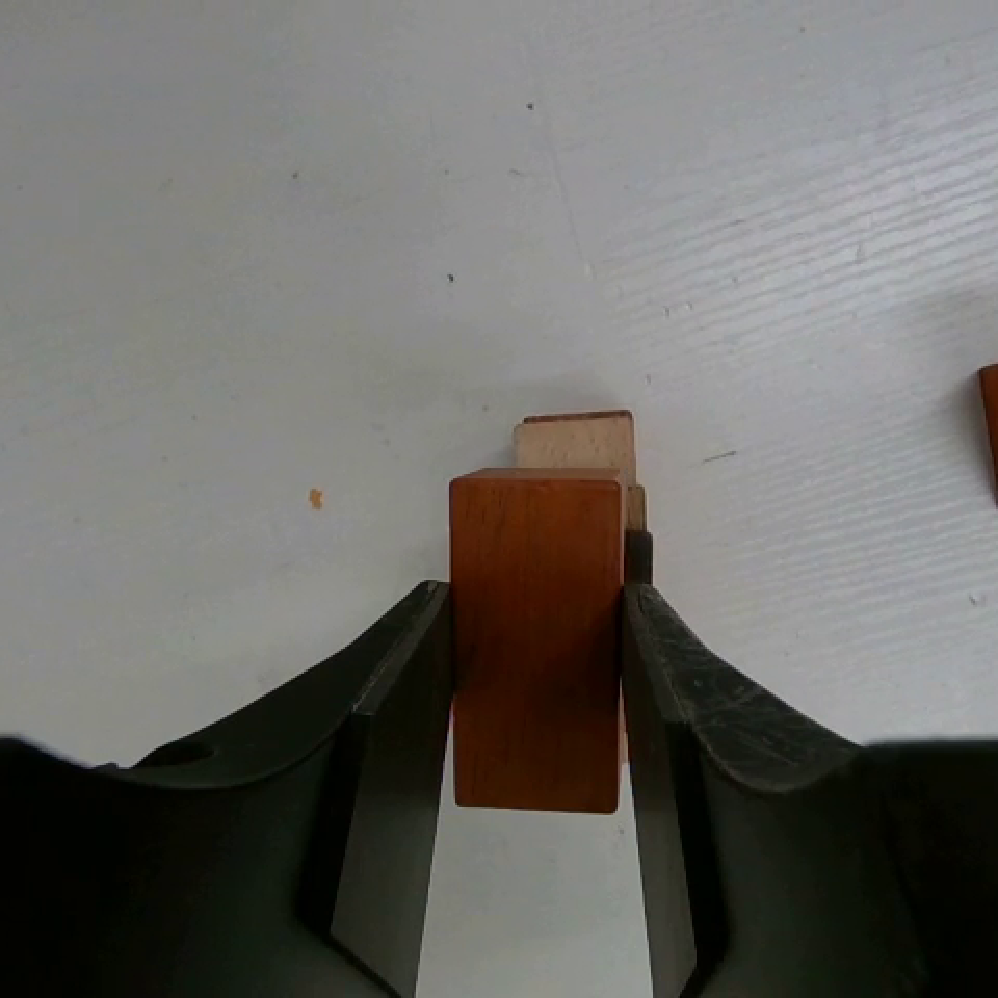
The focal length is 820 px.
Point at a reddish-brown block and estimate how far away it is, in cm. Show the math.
Position in the image: (537, 635)
Endpoints: (536, 470), (536, 809)
Span in pixels = 809 - 470 = 339 px
Real span ≈ 6.0 cm
Distance = focal length * real span / span in pixels = 820 * 6.0 / 339 = 14.5 cm
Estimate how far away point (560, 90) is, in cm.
22.6
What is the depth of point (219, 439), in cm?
24.2
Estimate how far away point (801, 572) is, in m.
0.230
